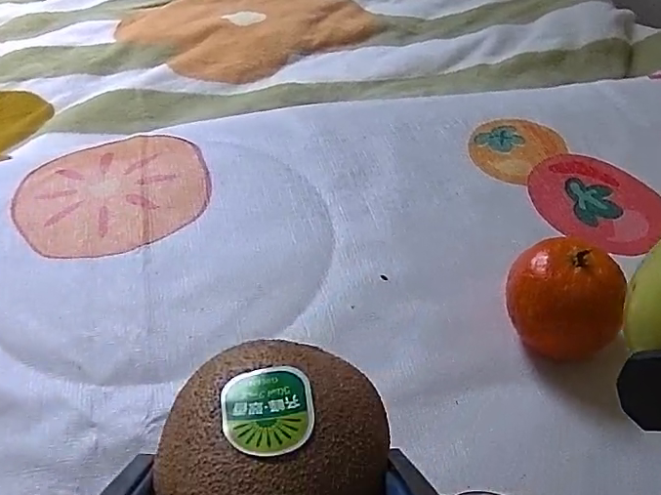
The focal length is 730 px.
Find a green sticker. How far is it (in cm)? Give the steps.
Location: (268, 404)
Edges: (223, 418), (312, 406)
Size in pixels = √((312 - 223)² + (418 - 406)²) = 90 px
True size ≈ 1.6 cm
Distance from the camera = focal length × true size / size in pixels = 730 × 1.6 / 90 = 13.0 cm
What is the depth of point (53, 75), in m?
0.71
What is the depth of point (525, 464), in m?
0.19
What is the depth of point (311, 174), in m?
0.28
